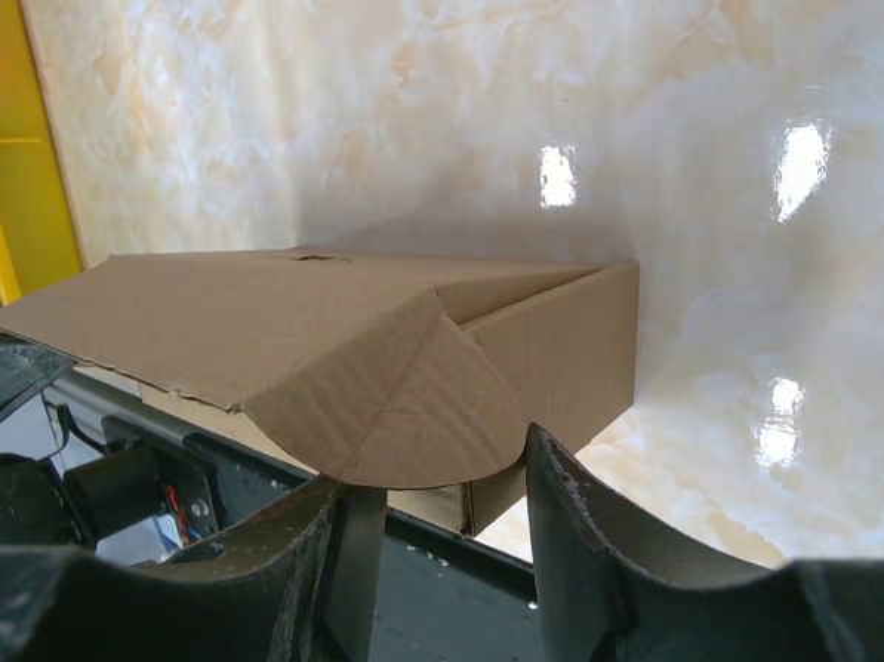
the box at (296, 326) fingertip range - 0.052m.
